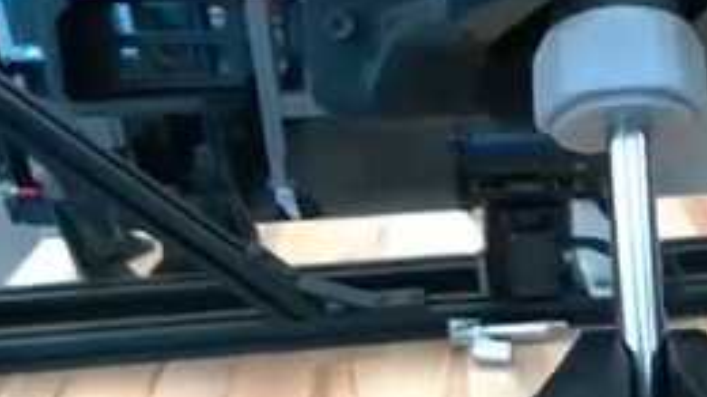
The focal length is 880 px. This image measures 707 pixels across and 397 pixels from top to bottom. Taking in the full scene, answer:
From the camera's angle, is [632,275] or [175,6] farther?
[175,6]

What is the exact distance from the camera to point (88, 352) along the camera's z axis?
0.56m

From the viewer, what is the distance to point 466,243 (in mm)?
648

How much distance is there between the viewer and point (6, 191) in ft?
8.08

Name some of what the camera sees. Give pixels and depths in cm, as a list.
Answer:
- thin metal shaft (632, 308): 9.7 cm
- grey collar (618, 66): 10.1 cm

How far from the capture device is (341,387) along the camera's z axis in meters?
0.50

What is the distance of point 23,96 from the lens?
502mm

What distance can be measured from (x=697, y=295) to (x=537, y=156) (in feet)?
0.46

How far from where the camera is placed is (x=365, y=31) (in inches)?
5.89

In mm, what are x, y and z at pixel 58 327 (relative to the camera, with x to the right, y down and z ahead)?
(-169, 77, 574)

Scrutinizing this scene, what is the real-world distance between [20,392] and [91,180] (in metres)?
0.13

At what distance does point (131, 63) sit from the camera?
0.19 m

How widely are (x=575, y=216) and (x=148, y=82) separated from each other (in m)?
0.38

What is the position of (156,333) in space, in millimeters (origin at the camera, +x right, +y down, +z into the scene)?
(-110, 79, 552)

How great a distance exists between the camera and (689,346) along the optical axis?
9.4 cm
